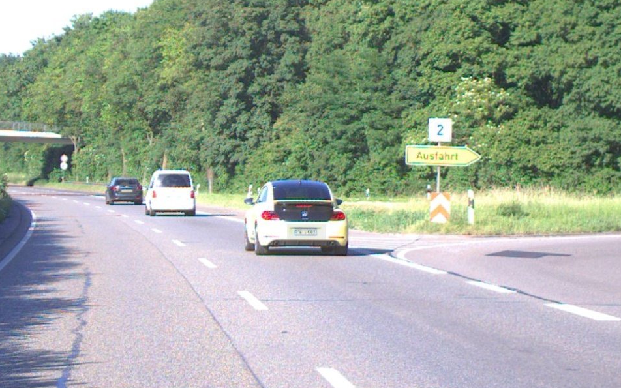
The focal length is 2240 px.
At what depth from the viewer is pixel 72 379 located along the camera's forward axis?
17016 mm

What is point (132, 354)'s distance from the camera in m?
19.4

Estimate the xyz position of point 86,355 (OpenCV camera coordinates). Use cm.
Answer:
(-195, 139, 1939)

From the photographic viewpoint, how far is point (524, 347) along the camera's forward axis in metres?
20.8

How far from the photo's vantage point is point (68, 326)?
2314 centimetres

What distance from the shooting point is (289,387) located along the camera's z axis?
1672cm

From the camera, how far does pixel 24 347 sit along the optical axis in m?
20.0

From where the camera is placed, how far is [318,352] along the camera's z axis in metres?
20.0

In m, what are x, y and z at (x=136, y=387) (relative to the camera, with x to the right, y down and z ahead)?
(-1.30, 1.43, 16.53)

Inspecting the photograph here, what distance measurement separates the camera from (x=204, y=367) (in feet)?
60.6

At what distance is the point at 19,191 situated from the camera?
6172cm
